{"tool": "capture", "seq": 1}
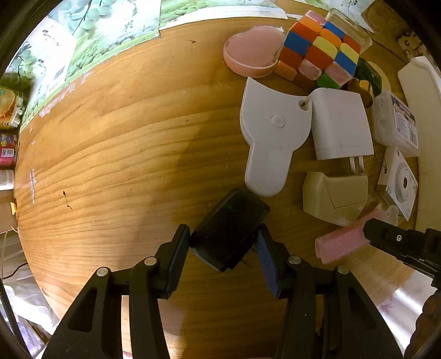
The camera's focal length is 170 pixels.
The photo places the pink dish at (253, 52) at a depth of 10.8 cm.
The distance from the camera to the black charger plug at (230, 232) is 10.8 cm.
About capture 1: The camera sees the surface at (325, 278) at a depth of 6.3 cm.
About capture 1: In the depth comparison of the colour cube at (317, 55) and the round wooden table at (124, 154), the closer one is the colour cube.
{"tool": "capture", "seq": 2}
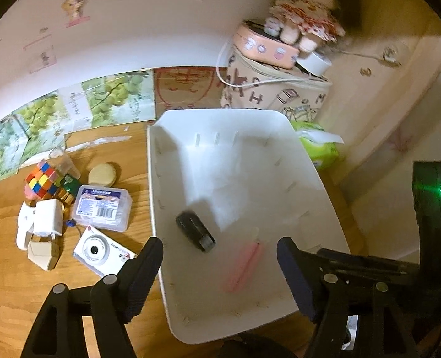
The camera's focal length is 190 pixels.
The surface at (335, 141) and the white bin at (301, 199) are 14.5 cm apart.
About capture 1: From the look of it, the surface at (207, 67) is 12.5 cm from the camera.
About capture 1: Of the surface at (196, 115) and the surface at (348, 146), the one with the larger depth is the surface at (196, 115).
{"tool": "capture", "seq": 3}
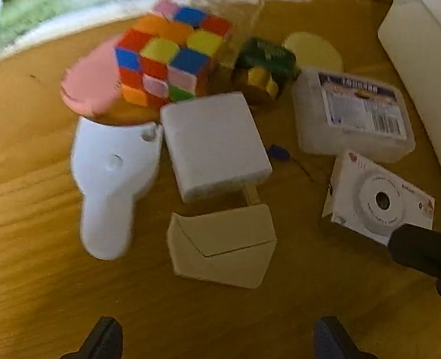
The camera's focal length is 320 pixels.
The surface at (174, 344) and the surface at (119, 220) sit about 7.9 cm from each other.
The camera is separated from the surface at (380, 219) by 19.2 cm.
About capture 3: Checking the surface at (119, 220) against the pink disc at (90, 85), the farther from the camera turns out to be the pink disc at (90, 85).
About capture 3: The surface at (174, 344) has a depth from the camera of 17.0 cm.
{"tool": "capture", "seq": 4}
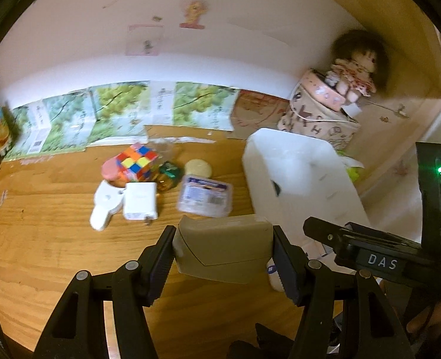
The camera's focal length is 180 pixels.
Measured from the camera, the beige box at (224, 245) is 9.9 cm away.
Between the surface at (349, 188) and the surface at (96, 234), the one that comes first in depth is the surface at (96, 234).
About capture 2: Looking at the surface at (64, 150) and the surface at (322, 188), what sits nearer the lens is the surface at (322, 188).
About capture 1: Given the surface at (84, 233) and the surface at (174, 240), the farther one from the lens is the surface at (84, 233).
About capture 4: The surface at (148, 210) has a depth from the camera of 26.4 cm.
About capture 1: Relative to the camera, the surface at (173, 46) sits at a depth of 12.3 cm.
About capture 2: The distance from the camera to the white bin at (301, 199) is 31.3 cm.
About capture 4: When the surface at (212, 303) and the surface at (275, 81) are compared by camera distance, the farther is the surface at (275, 81).
